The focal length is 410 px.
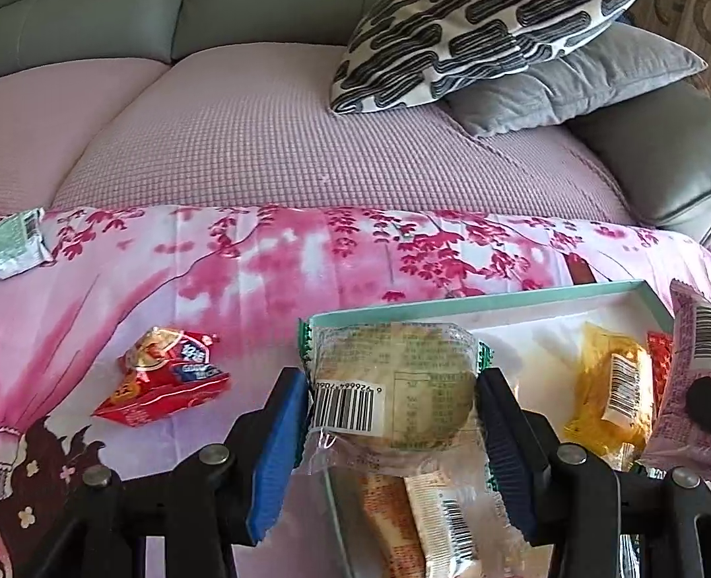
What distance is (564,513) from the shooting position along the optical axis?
63 millimetres

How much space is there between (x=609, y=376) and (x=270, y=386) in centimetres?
20.2

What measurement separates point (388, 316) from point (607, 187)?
407mm

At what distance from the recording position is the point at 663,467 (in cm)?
12.5

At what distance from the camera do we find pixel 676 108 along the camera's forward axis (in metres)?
0.41

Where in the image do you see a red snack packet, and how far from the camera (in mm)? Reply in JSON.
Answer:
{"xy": [166, 374], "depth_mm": 177}

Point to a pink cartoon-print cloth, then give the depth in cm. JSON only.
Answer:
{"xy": [257, 269], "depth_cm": 28.8}

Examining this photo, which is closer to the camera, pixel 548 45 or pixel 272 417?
pixel 272 417

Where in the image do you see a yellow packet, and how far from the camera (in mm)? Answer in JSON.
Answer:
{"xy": [614, 387], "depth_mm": 195}

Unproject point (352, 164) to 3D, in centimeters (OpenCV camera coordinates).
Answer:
(-0.4, -12.5, 39.8)

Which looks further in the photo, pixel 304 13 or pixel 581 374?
pixel 304 13

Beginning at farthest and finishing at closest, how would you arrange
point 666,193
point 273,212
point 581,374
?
point 666,193
point 273,212
point 581,374

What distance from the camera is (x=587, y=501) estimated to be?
0.06 meters

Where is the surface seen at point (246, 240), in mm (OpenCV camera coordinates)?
(-85, -37, 306)

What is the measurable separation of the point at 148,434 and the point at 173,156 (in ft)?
0.97

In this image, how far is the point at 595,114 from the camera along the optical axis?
0.49 meters

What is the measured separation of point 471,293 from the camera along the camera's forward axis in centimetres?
29.4

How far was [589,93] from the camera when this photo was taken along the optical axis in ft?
1.39

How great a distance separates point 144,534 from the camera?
67 mm

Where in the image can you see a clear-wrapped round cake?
(393,382)

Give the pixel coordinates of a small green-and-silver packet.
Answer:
(16, 242)

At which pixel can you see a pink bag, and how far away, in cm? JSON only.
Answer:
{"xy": [706, 351], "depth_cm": 13.4}

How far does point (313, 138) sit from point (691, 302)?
37.5 cm
